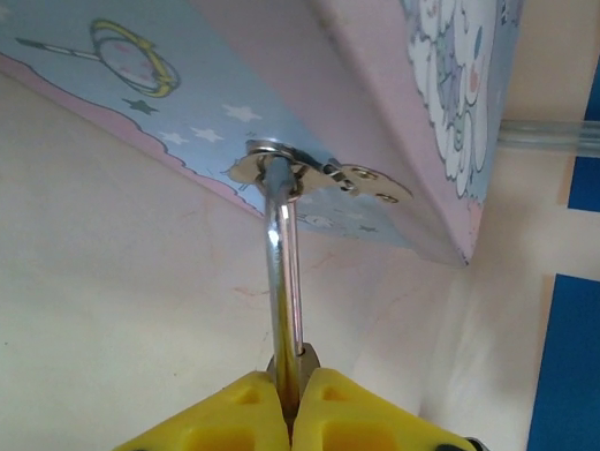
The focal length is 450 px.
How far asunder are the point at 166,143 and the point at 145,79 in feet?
0.115

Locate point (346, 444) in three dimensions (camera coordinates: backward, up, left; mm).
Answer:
(-72, -35, -7)

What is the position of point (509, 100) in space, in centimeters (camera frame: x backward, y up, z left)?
(-74.4, 20.2, -34.1)

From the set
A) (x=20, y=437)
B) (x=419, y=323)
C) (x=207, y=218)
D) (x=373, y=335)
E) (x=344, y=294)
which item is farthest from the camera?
(x=419, y=323)

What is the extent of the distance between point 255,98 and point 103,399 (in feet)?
0.321

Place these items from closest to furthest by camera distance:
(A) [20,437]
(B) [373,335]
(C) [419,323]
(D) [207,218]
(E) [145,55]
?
1. (E) [145,55]
2. (A) [20,437]
3. (D) [207,218]
4. (B) [373,335]
5. (C) [419,323]

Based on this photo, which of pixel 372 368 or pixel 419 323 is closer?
pixel 372 368

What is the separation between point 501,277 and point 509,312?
0.054 metres

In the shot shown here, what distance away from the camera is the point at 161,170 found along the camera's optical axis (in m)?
0.127

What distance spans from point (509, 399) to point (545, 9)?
512 mm

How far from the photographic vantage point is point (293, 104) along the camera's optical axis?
0.066m

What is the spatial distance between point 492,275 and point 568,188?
187 millimetres

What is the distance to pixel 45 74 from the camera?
0.081 metres

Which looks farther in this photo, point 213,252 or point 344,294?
point 344,294

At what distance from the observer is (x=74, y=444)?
4.50 inches

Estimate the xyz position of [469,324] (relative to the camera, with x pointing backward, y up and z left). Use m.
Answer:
(-0.667, -0.145, -0.247)

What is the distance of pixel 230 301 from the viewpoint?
0.168 metres

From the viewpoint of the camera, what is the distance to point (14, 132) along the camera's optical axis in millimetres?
90

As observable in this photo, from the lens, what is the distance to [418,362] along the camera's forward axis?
0.517 metres

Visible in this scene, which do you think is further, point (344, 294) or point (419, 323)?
point (419, 323)

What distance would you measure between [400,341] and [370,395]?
0.358 metres

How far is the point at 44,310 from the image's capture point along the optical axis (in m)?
0.102

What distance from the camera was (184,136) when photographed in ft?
0.313
